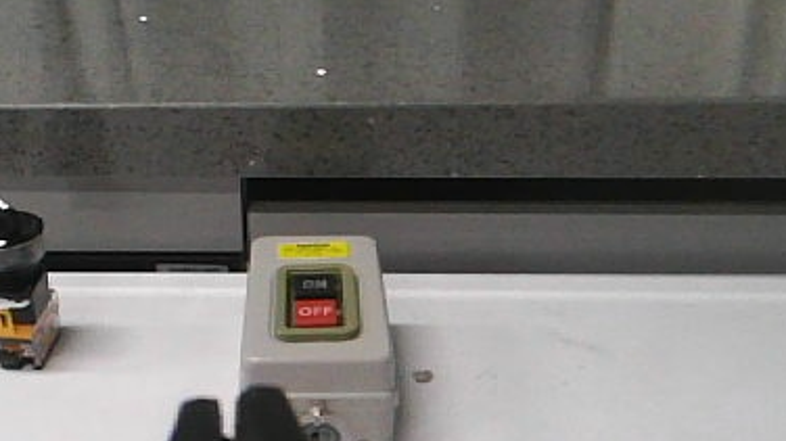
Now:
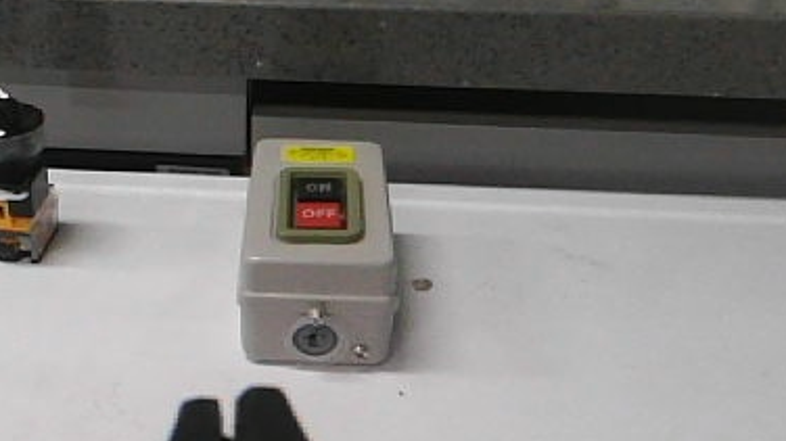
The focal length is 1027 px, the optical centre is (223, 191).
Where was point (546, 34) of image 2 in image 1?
[530, 124]
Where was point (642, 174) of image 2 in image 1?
[636, 256]
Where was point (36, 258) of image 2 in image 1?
[39, 364]
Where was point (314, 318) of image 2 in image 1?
[315, 417]
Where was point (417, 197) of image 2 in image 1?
[414, 287]
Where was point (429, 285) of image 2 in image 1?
[430, 377]
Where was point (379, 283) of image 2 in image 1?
[378, 378]
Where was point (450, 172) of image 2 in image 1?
[446, 260]
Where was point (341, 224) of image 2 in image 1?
[338, 321]
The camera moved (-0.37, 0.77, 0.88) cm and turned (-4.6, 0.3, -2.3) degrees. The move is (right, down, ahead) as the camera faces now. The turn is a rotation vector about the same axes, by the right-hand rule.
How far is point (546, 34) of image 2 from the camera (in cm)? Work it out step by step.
Match in image 1: (530, 124)
Lens distortion: small
Corrected for the turn = (530, 124) rotated by (4.6, -0.3, 2.3) degrees = (531, 53)
Parallax in y = 53 − 34 = 19 px
Pixels from centre = 53 − 191 = -138 px
Depth = (focal length × move down − pixels from centre × move ahead) ÷ parallax = (1027 × 0.77 − (-138) × 0.88) ÷ 19 = (790.79 − (-121.44)) ÷ 19 = 912.23 ÷ 19 = 48.0 cm
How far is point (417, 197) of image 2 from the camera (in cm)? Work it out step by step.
Match in image 1: (414, 287)
Lens distortion: small
Corrected for the turn = (414, 287) rotated by (4.6, -0.3, 2.3) degrees = (405, 212)
Parallax in y = 212 − 197 = 15 px
Pixels from centre = 212 − 191 = 21 px
Depth = (focal length × move down − pixels from centre × move ahead) ÷ parallax = (1027 × 0.77 − 21 × 0.88) ÷ 15 = (790.79 − 18.48) ÷ 15 = 772.31 ÷ 15 = 51.5 cm
